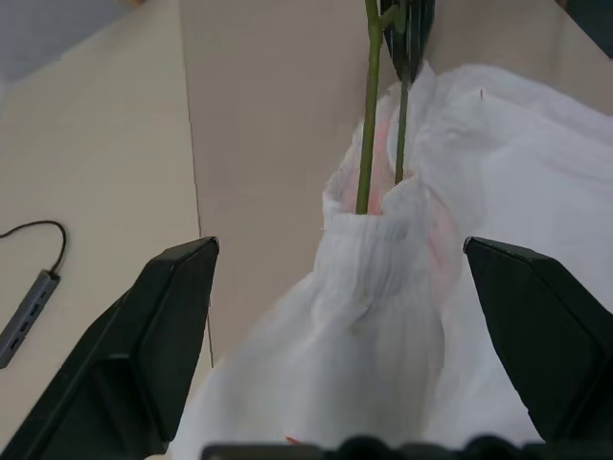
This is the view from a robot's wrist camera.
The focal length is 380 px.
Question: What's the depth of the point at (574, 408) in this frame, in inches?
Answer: Around 2.5 in

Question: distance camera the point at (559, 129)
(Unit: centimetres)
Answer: Around 25.9 cm

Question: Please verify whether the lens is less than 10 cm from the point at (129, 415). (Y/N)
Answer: Y

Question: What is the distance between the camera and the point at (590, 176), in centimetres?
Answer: Around 24.0 cm

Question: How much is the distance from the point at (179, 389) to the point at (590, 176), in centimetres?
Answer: Around 27.3 cm

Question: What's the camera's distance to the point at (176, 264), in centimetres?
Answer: Around 7.6 cm

